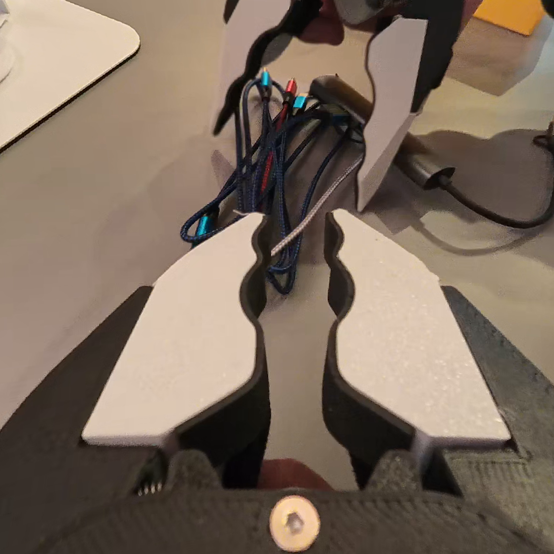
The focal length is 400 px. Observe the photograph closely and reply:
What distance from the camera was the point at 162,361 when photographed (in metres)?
0.078

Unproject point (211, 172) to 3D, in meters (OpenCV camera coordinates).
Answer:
(-0.040, -0.066, 0.245)

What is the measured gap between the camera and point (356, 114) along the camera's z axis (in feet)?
0.811

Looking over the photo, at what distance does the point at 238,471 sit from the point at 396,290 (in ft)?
0.376

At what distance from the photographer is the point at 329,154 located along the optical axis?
24.9 cm

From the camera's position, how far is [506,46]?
1.139 ft

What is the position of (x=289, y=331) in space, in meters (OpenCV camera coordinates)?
(0.007, 0.025, 0.197)

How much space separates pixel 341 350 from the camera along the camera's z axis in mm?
78

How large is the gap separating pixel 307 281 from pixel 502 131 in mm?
206

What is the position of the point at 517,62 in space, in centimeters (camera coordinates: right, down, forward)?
(22.0, -19.5, 33.4)

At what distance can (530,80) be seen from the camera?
0.323 meters

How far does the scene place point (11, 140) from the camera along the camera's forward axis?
9.64 inches

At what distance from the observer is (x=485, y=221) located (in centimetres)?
24.1

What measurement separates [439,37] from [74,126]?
0.725 feet

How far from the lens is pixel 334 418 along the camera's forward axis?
0.075 m
